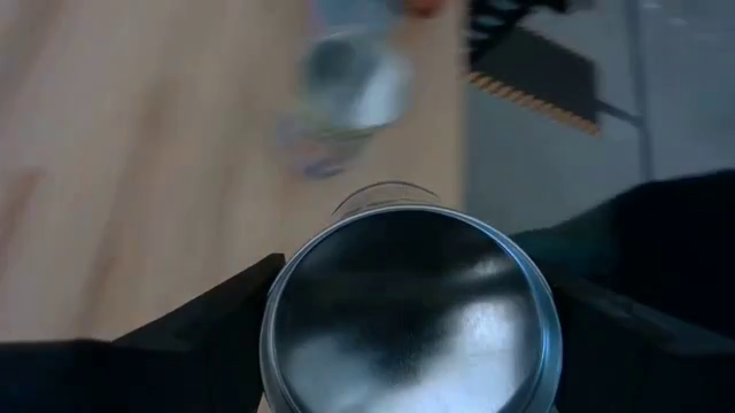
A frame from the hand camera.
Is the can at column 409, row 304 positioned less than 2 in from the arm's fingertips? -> Yes
